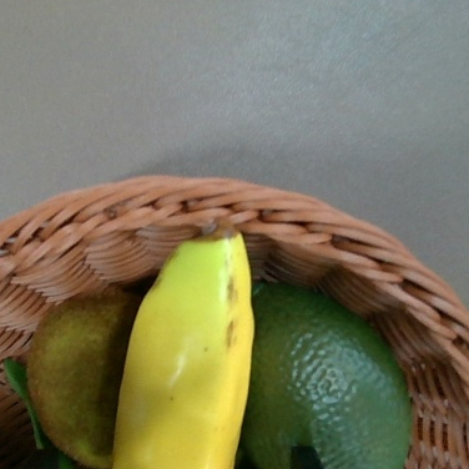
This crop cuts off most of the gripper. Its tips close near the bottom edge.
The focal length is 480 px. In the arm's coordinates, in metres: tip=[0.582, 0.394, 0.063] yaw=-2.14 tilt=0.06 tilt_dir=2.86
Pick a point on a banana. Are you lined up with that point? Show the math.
Banana: pixel (187, 357)
Going straight down, the gripper lands at: (174, 463)
Gap right in the picture ≈ 0.006 m
Gap up in the picture ≈ 0.045 m
Picture right, in the arm's axes = (cos(yaw), sin(yaw)) = (cos(-2.14), sin(-2.14)) = (-0.539, -0.842)
Picture up, in the arm's axes = (-sin(yaw), cos(yaw)) = (0.842, -0.539)
Move = gap right · picture right + gap up · picture up = 0.006 · (-0.539, -0.842) + 0.045 · (0.842, -0.539) = (0.035, -0.029) m
New position = tip + move = (0.582, 0.394) + (0.035, -0.029) = (0.617, 0.365) m
Distance to move = √(0.035² + (-0.029)²) = 0.045 m
Lined up (within 0.02 m)? 0.045 ≥ 0.02, so no
